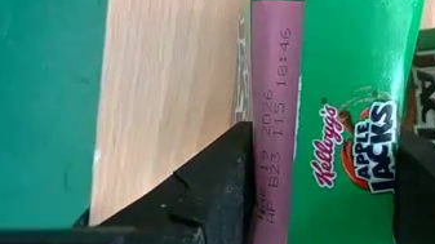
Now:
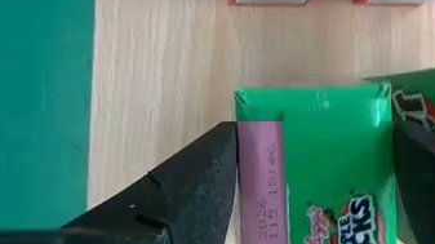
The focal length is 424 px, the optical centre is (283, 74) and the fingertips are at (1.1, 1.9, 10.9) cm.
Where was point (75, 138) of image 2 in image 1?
[83, 71]
